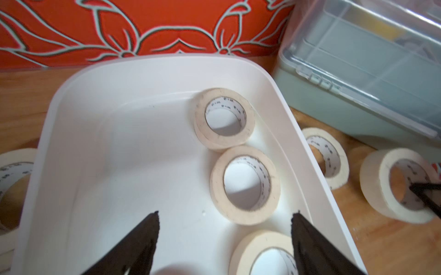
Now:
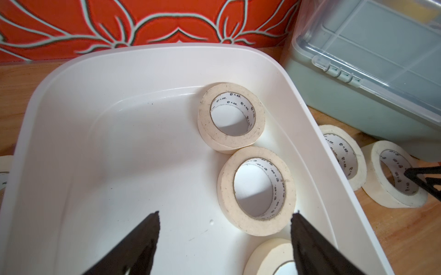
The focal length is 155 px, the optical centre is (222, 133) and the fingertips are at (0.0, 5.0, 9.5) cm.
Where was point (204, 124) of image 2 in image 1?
[199, 125]
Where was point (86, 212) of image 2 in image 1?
[92, 201]
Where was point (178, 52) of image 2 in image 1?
[177, 62]
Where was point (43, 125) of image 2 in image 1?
[61, 123]
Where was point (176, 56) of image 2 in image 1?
[175, 65]
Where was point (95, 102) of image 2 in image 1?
[103, 105]
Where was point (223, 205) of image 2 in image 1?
[214, 196]
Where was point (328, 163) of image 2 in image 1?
[308, 163]
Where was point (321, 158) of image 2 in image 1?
[303, 158]
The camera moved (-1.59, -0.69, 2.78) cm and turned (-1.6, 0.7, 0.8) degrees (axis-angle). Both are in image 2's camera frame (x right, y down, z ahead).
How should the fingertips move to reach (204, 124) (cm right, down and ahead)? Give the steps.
Same point in image 1: (199, 125)
Lens distortion: small
Without the rotation = (199, 125) rotated by (1.6, -0.7, -0.8) degrees = (197, 121)
Shift in x = 197 - 204 = -7 px, too small to triangulate
Depth by eye ≈ 24.3 cm
Right of the camera = (x - centre x) * depth / focal length = (204 - 222) * 24.3 / 155 = -2.8 cm
Down from the camera = (y - centre y) * depth / focal length = (124 - 133) * 24.3 / 155 = -1.4 cm
Offset = (right, down, depth) - fingertips = (-2.8, -1.4, 24.3) - (0.0, 5.0, 9.5) = (-2.8, -6.4, 14.8) cm
Would closing now pinch that exact spot? no
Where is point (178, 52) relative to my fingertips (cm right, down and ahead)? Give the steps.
Same point in image 1: (177, 62)
Lens distortion: small
Without the rotation = (177, 62) rotated by (1.6, -0.7, -0.8) degrees = (173, 57)
Shift in x = 173 - 178 = -5 px, too small to triangulate
Depth by eye ≈ 23.2 cm
Right of the camera ≈ -6.7 cm
Down from the camera ≈ -11.3 cm
Offset = (right, down, depth) - fingertips = (-6.7, -11.3, 23.2) - (0.0, 5.0, 9.5) = (-6.7, -16.3, 13.7) cm
Would closing now pinch that exact spot? no
